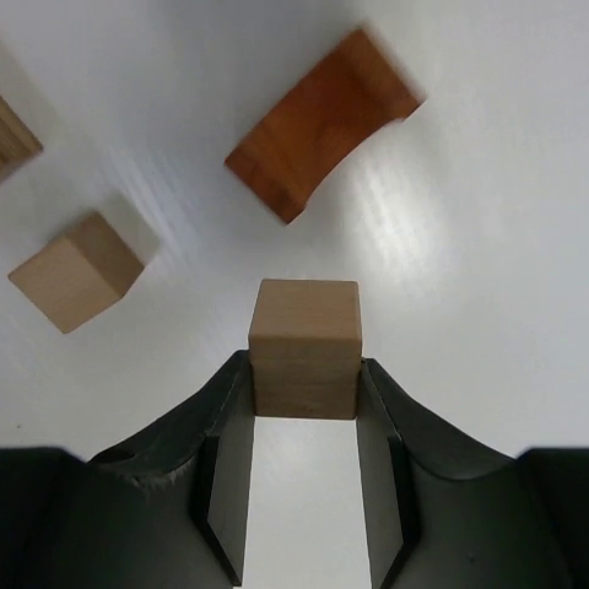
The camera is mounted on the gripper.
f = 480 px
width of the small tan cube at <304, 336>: 3.0 centimetres
